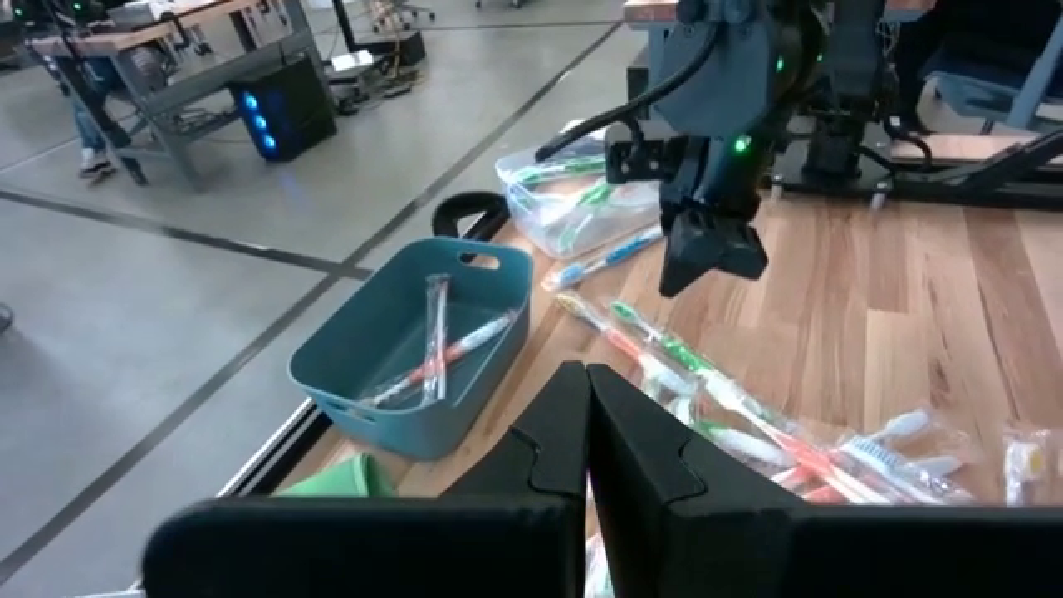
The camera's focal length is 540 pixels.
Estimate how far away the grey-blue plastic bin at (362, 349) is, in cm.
46.3
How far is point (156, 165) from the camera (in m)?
3.48
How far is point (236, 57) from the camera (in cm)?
305.0
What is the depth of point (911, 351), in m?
0.44
